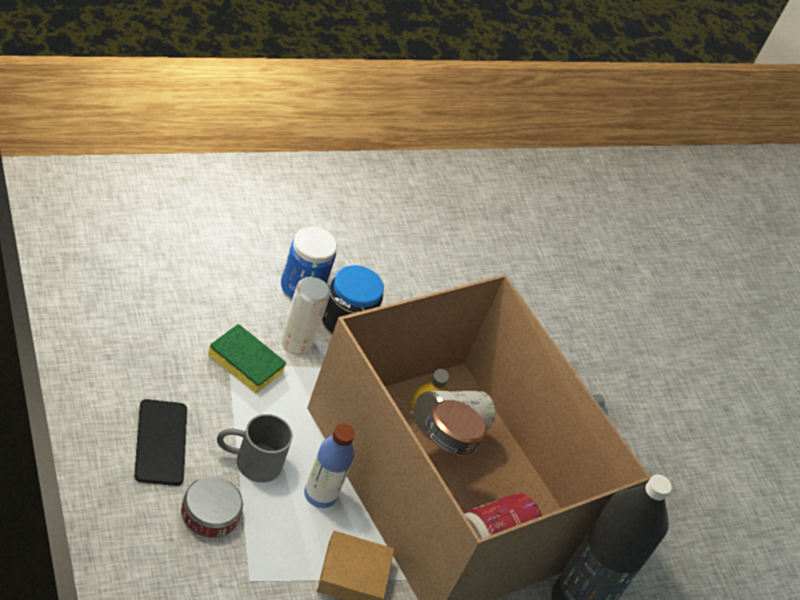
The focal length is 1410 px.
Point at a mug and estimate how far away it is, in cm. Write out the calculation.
Location: (260, 447)
Opposite edges: (237, 463), (287, 423)
Size in pixels = √((287 − 237)² + (463 − 423)²) = 64 px
True size ≈ 9.3 cm
Depth = focal length × true size / size in pixels = 1410 × 9.3 / 64 = 204.9 cm
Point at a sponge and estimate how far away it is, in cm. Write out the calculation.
Location: (247, 358)
Opposite edges: (220, 336), (273, 379)
Size in pixels = √((273 − 220)² + (379 − 336)²) = 68 px
True size ≈ 11.1 cm
Depth = focal length × true size / size in pixels = 1410 × 11.1 / 68 = 230.2 cm
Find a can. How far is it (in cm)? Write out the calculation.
Location: (455, 427)
Opposite edges: (431, 412), (479, 442)
Size in pixels = √((479 − 431)² + (442 − 412)²) = 57 px
True size ≈ 8.1 cm
Depth = focal length × true size / size in pixels = 1410 × 8.1 / 57 = 200.4 cm
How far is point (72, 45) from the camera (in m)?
3.76
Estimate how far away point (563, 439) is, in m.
2.14
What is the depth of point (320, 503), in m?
2.07
